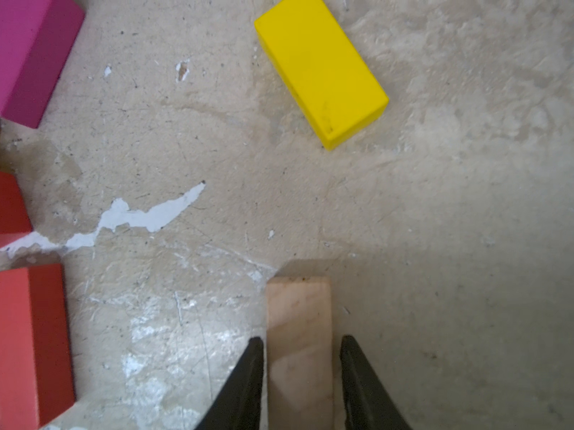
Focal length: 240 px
**Question:** Is pixel (81, 37) set back farther from the camera than pixel (494, 118)? True or false?
**Answer:** True.

**Question:** So how far away from us is pixel (130, 94) in this picture? Round it.
**Answer:** Approx. 12 cm.

**Question:** What distance separates pixel (130, 94) from pixel (81, 37)? Round it.
**Answer:** Approx. 4 cm.

**Question:** Taking 6 cm as the threshold, is pixel (33, 376) beyond it from the camera? True or false?
**Answer:** True.

**Question:** Estimate the camera's range to pixel (15, 184). Round it.
**Answer:** Approx. 12 cm.

**Question:** What's the distance to pixel (518, 48) from the camera position? Round it.
**Answer:** Approx. 10 cm.

**Question:** Checking: how far is pixel (33, 376) from pixel (494, 118)? Round it.
**Answer:** Approx. 21 cm.

**Question:** Give the depth of pixel (48, 399) relative to the camera. Round it.
**Answer:** Approx. 11 cm.

